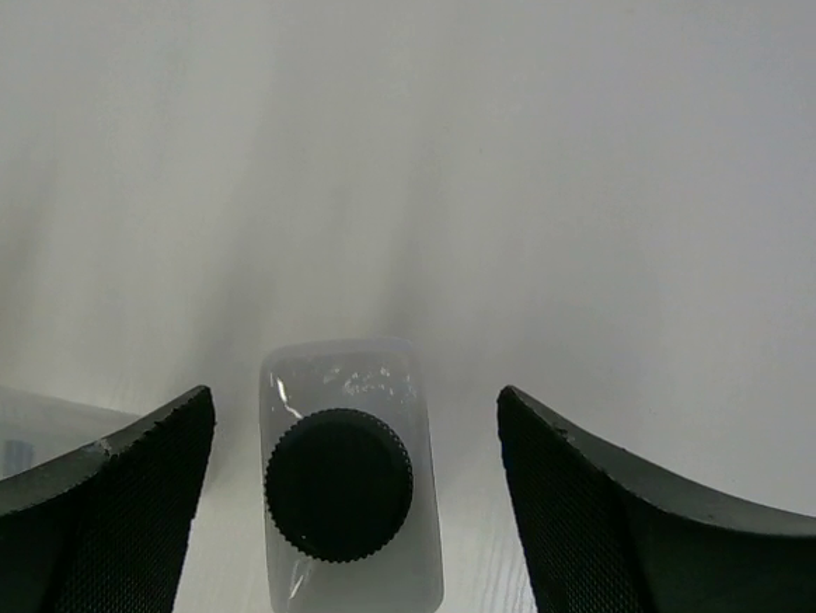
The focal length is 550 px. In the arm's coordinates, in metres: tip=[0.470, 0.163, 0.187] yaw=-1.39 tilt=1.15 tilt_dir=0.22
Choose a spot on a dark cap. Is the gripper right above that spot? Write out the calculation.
Dark cap: pixel (347, 487)
Where the gripper would land: (353, 396)
Offset right in the image ≈ 0.001 m
Offset up in the image ≈ -0.024 m
Image right, in the arm's axes = (cos(yaw), sin(yaw)) = (cos(-1.39), sin(-1.39)) = (0.180, -0.984)
Image up, in the arm's axes = (-sin(yaw), cos(yaw)) = (0.984, 0.180)
Move = offset right × image right + offset up × image up = 0.001 × (0.180, -0.984) + (-0.024) × (0.984, 0.180) = (-0.023, -0.005) m
Goal = tip + move = (0.470, 0.163) + (-0.023, -0.005) = (0.447, 0.158) m
Distance to move = √((-0.023)² + (-0.005)²) = 0.024 m
Lined up (within 0.02 m)? 0.024 ≥ 0.02, so no
